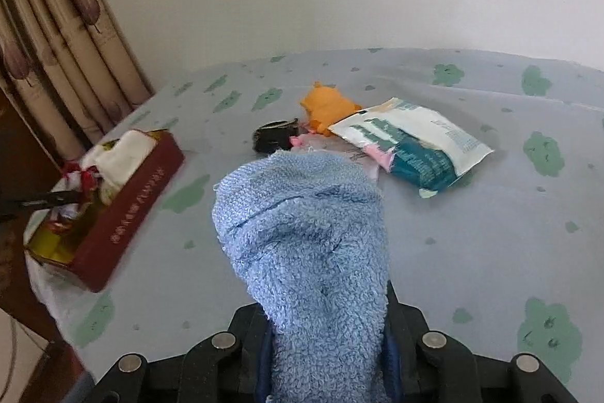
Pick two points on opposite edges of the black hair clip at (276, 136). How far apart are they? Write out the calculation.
Physical size ≈ 5.6 cm
Edges: (253, 141), (299, 132)
Apparent size = √((299 - 253)² + (141 - 132)²) = 47 px
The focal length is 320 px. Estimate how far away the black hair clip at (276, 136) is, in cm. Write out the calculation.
Distance = focal length × physical size / apparent size = 320 × 5.6 / 47 = 38.1 cm
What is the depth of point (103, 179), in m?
0.350
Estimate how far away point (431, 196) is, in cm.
26.5
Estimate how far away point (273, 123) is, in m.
0.397
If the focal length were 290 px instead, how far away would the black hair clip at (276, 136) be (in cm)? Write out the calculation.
Distance = focal length × physical size / apparent size = 290 × 5.6 / 47 = 34.6 cm
